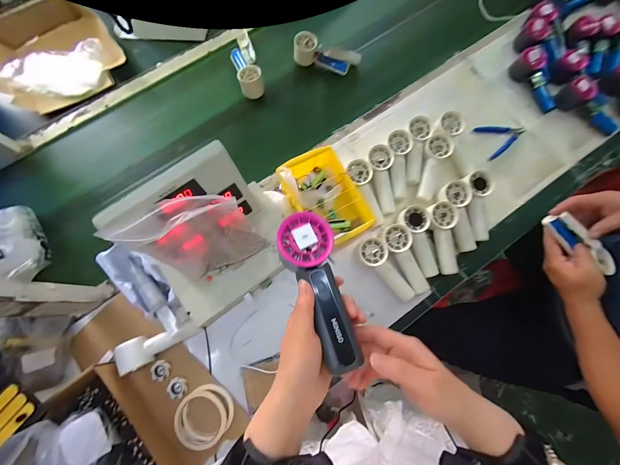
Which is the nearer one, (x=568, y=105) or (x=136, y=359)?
(x=136, y=359)

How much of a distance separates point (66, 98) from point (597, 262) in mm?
1288

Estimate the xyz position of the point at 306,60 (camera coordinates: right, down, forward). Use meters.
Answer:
(-0.008, -0.446, 0.703)

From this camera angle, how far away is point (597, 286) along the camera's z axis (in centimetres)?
51.0

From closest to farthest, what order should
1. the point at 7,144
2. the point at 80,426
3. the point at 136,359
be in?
1. the point at 80,426
2. the point at 136,359
3. the point at 7,144

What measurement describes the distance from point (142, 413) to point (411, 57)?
99.7 centimetres

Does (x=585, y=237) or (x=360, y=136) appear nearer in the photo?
(x=585, y=237)

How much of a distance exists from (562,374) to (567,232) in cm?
38.6

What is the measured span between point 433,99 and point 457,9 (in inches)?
10.64

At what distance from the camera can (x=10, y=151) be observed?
63.0 centimetres

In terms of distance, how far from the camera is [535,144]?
642 millimetres

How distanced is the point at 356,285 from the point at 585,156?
24.09 inches

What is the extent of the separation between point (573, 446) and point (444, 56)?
4.963 ft

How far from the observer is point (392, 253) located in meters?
0.546

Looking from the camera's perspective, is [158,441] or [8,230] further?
[8,230]

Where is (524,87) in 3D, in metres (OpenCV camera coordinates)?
(0.534, -0.362, 0.674)

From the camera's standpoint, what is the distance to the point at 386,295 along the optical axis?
0.548 meters

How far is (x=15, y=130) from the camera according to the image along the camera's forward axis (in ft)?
2.372

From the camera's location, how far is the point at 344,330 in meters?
0.254

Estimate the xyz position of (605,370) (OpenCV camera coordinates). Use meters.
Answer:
(0.506, 0.237, 0.463)

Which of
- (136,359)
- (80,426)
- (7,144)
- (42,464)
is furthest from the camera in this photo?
(7,144)

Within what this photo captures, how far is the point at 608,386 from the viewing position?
0.461 m

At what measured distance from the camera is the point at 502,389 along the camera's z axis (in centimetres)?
108.8
